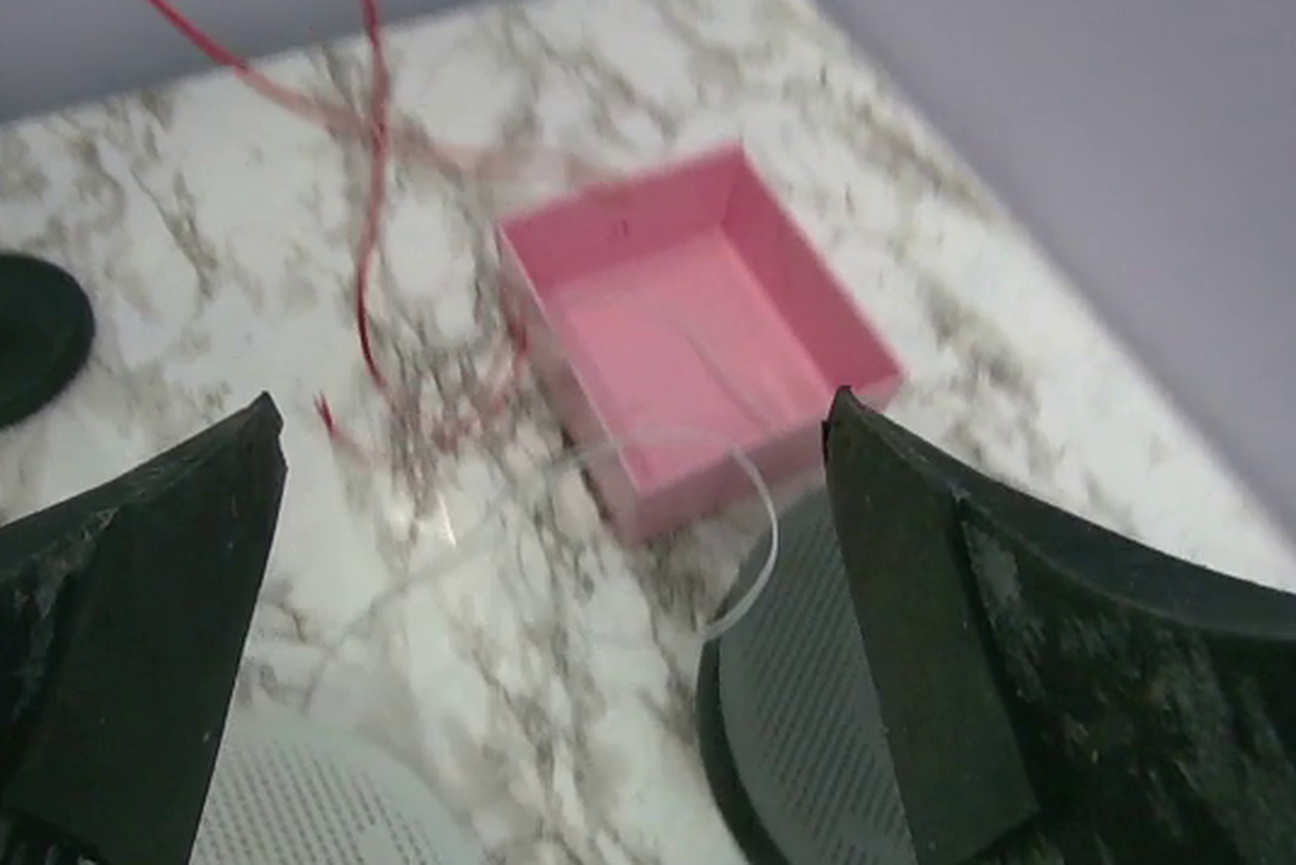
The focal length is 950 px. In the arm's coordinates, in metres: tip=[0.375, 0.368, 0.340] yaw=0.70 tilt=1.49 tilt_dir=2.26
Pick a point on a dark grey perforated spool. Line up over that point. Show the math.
Dark grey perforated spool: pixel (795, 691)
Where the gripper would land: (518, 781)
Error right in the image ≈ 0.109 m
Error up in the image ≈ 0.023 m
Image right, in the arm's axes = (cos(yaw), sin(yaw)) = (cos(0.70), sin(0.70)) = (0.765, 0.644)
Image up, in the arm's axes = (-sin(yaw), cos(yaw)) = (-0.644, 0.765)
Move = error right * image right + error up * image up = 0.109 * (0.765, 0.644) + 0.023 * (-0.644, 0.765) = (0.069, 0.088) m
Target = tip + move = (0.375, 0.368) + (0.069, 0.088) = (0.444, 0.456) m
Distance to move = sqrt(0.069^2 + 0.088^2) = 0.112 m
Lined up before the move (within 0.02 m)? 0.112 >= 0.02, so no
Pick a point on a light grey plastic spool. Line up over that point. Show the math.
Light grey plastic spool: pixel (306, 800)
Where the gripper would land: (518, 781)
Error right in the image ≈ -0.079 m
Error up in the image ≈ -0.017 m
Image right, in the arm's axes = (cos(yaw), sin(yaw)) = (cos(0.70), sin(0.70)) = (0.765, 0.644)
Image up, in the arm's axes = (-sin(yaw), cos(yaw)) = (-0.644, 0.765)
Move = error right * image right + error up * image up = -0.079 * (0.765, 0.644) + (-0.017) * (-0.644, 0.765) = (-0.049, -0.064) m
Target = tip + move = (0.375, 0.368) + (-0.049, -0.064) = (0.326, 0.304) m
Distance to move = sqrt((-0.049)^2 + (-0.064)^2) = 0.081 m
Lined up before the move (within 0.02 m)? 0.081 >= 0.02, so no
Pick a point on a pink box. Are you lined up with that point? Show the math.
Pink box: pixel (672, 296)
Where the gripper would land: (518, 781)
Error right in the image ≈ 0.082 m
Error up in the image ≈ 0.259 m
Image right, in the arm's axes = (cos(yaw), sin(yaw)) = (cos(0.70), sin(0.70)) = (0.765, 0.644)
Image up, in the arm's axes = (-sin(yaw), cos(yaw)) = (-0.644, 0.765)
Move = error right * image right + error up * image up = 0.082 * (0.765, 0.644) + 0.259 * (-0.644, 0.765) = (-0.104, 0.251) m
Target = tip + move = (0.375, 0.368) + (-0.104, 0.251) = (0.271, 0.619) m
Distance to move = sqrt((-0.104)^2 + 0.251^2) = 0.272 m
Lined up (within 0.02 m)? 0.272 >= 0.02, so no
